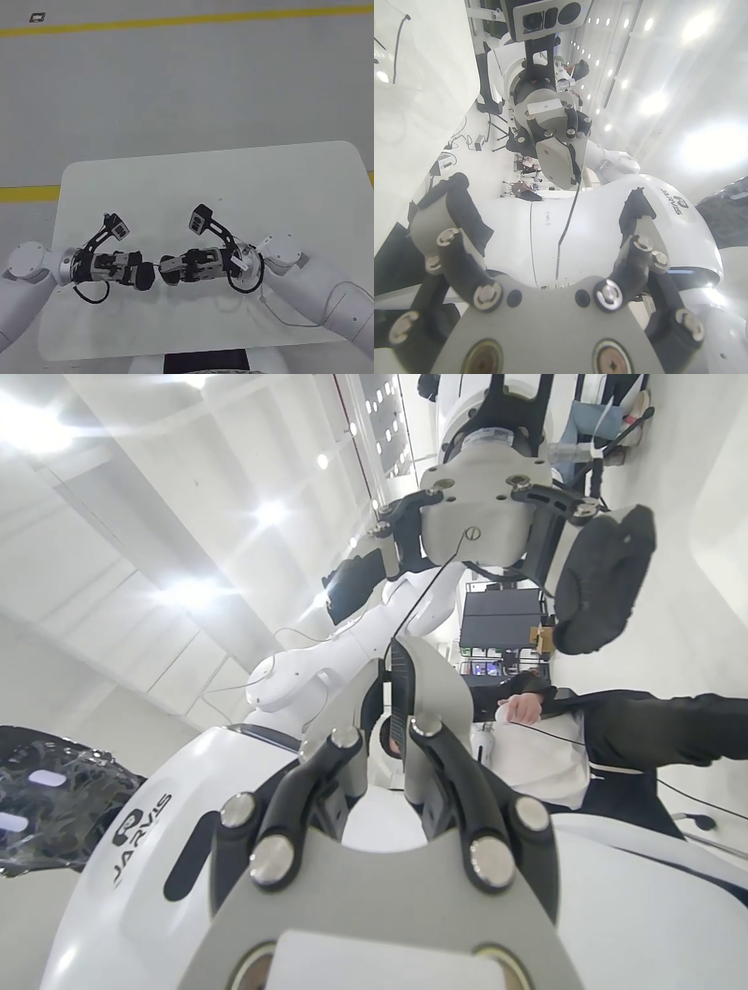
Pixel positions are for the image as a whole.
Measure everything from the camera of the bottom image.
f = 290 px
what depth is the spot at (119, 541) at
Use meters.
3.019 m
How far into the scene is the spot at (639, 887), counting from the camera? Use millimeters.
255 mm
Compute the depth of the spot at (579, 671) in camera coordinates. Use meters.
2.962 m
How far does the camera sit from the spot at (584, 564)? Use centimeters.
10.6 cm
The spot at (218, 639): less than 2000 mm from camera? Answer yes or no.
no
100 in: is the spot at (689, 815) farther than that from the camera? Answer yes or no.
no
